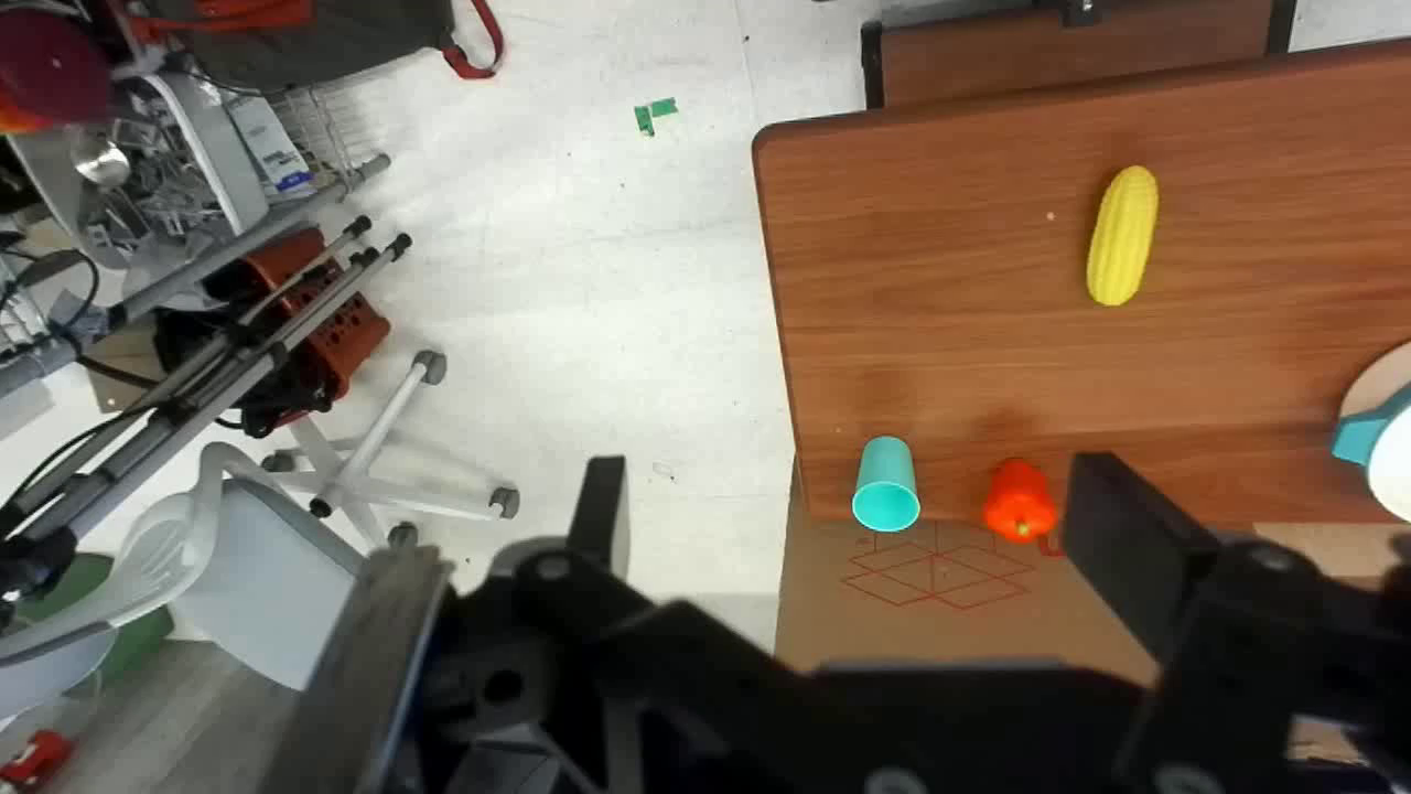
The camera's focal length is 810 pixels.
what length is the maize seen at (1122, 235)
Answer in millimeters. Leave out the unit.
98

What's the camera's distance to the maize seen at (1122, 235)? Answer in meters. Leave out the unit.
0.529

